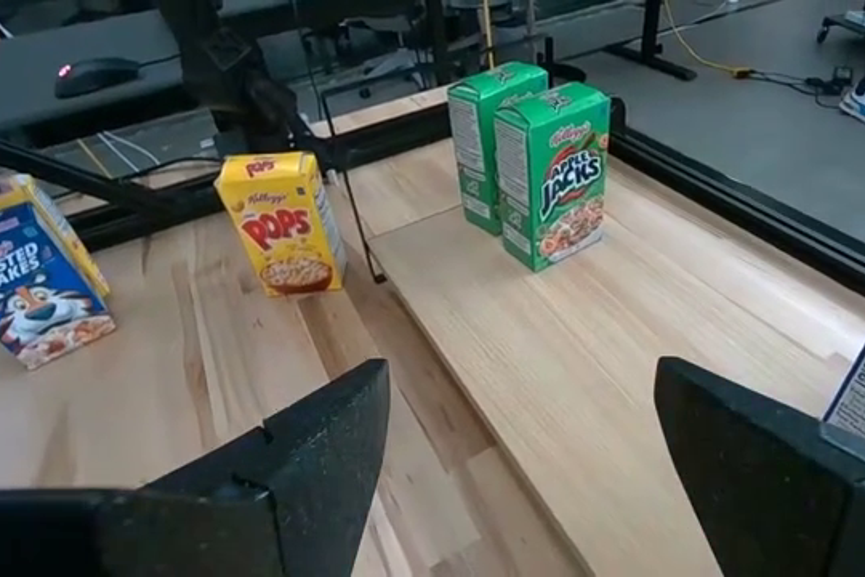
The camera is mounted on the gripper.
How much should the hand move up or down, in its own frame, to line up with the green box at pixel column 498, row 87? Up by 2.4 in
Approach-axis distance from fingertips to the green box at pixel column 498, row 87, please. 12.7 in
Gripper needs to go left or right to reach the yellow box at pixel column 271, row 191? Left
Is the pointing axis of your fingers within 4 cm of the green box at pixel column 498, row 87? No
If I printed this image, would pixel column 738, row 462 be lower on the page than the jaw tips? Yes
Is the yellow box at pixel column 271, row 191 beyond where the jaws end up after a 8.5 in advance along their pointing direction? Yes
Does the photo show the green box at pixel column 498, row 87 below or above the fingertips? Above
